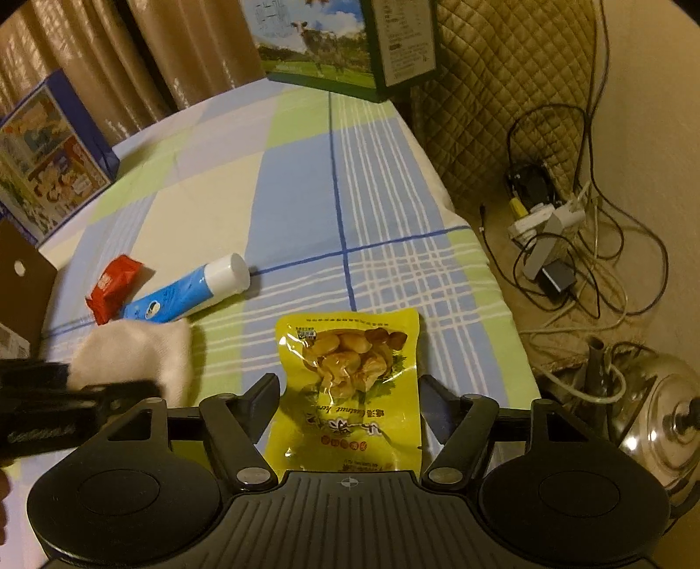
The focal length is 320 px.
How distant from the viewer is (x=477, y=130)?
0.528 metres

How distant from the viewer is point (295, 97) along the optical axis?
39.3cm

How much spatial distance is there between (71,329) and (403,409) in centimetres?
33.9

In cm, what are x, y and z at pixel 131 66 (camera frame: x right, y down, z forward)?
(-95.7, -103.5, 89.9)

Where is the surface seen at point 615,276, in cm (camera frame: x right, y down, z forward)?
(53.7, -5.4, 50.0)

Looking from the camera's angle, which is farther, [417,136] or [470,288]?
[417,136]

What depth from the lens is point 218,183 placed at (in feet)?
1.018

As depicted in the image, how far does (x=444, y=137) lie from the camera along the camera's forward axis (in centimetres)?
53.2

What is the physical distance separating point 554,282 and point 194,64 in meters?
1.566

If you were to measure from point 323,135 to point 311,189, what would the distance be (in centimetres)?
9.4

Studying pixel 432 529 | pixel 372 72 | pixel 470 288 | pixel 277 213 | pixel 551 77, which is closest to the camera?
pixel 432 529

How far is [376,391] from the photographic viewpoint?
0.146 m

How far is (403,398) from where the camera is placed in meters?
0.142

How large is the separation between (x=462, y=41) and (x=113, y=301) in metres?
0.596

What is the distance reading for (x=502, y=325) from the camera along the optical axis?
177mm

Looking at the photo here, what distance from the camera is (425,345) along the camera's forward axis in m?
0.180

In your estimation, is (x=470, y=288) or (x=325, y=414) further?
(x=470, y=288)

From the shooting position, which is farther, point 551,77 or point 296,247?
point 551,77

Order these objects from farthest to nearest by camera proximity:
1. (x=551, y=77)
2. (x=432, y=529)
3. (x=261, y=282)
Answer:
(x=551, y=77), (x=261, y=282), (x=432, y=529)

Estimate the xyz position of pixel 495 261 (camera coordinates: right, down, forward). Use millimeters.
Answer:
(273, -77, 571)

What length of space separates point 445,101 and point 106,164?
57.4 centimetres

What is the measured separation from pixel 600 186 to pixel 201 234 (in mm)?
742

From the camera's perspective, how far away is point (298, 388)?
151 millimetres
